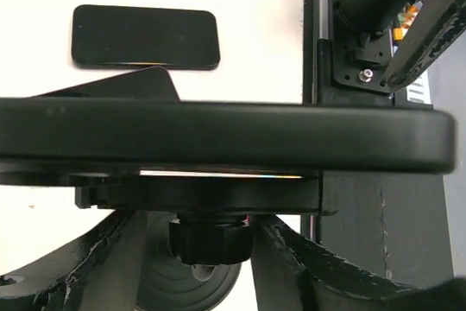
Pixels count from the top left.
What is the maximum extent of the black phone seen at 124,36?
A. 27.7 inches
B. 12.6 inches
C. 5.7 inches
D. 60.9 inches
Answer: C
